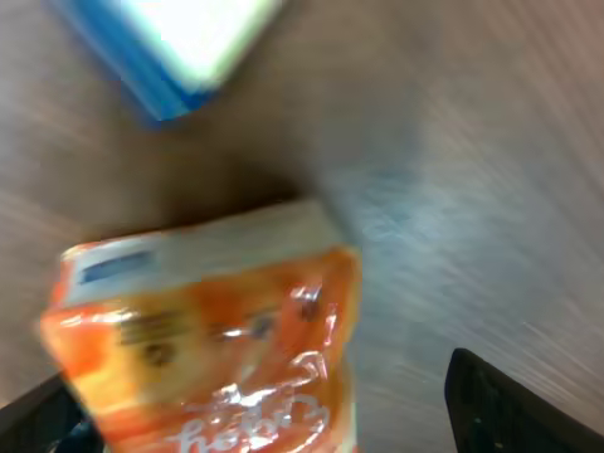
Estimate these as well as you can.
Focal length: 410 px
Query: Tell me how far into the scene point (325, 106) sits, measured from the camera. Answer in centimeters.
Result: From the viewpoint of this photo, point (325, 106) is 8.5 centimeters away.
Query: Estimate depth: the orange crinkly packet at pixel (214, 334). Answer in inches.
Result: Measured from the camera, the orange crinkly packet at pixel (214, 334) is 2.7 inches away.
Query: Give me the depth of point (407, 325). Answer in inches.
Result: Relative to the camera, point (407, 325) sits at a depth of 5.0 inches.
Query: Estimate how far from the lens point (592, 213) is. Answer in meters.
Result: The distance between the lens and point (592, 213) is 0.129 meters.
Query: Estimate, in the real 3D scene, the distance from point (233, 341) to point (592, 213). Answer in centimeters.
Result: The segment joining point (233, 341) and point (592, 213) has a length of 12.0 centimeters.
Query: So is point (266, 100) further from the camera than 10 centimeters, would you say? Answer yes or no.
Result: No
